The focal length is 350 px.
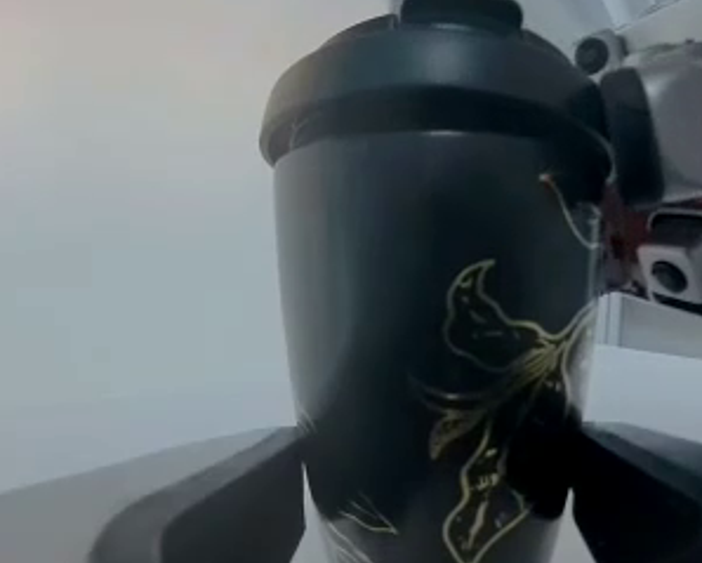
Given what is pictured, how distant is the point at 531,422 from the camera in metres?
0.073

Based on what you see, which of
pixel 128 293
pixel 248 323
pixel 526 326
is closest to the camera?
pixel 526 326

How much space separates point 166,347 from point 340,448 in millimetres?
710

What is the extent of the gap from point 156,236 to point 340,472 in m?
0.698

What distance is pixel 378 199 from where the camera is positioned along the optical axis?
0.071 meters

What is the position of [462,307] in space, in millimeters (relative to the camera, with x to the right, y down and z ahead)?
(22, 6, 69)

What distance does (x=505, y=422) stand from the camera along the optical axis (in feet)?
0.237

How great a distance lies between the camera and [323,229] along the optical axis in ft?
0.263

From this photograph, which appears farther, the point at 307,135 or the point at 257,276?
the point at 257,276

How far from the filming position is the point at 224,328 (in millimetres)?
761

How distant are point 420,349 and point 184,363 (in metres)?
0.749

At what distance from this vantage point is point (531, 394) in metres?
0.072

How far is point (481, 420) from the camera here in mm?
72

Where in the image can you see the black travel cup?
(432,448)

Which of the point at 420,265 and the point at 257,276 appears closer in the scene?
the point at 420,265

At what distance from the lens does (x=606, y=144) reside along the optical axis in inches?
2.54

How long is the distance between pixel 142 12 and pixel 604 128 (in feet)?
2.838

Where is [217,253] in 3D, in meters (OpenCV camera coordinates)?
(-0.276, -0.056, 0.741)
